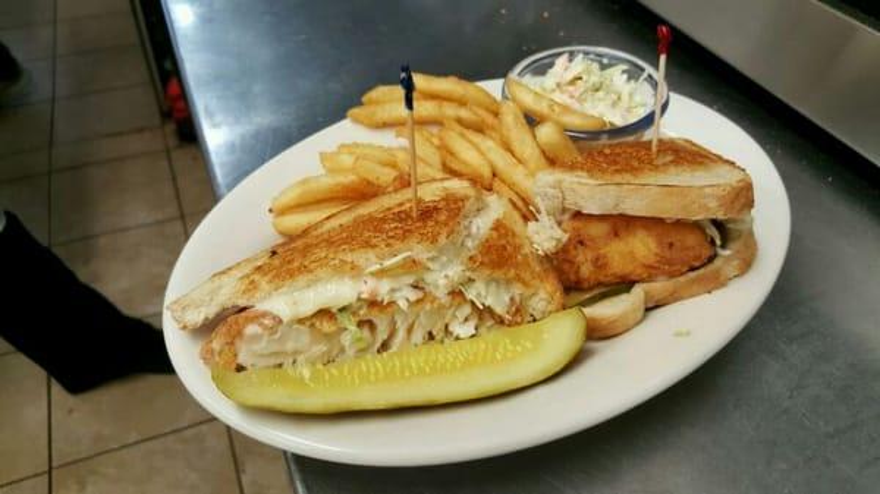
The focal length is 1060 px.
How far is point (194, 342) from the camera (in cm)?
45.3
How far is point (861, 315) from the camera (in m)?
0.501
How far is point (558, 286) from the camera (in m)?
0.462
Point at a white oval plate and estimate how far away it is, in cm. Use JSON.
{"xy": [502, 414], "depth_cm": 41.9}
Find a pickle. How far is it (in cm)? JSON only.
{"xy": [414, 373], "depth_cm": 42.4}
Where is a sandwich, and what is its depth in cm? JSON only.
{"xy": [374, 282], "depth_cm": 44.6}
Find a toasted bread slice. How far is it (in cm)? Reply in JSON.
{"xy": [377, 244], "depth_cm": 45.4}
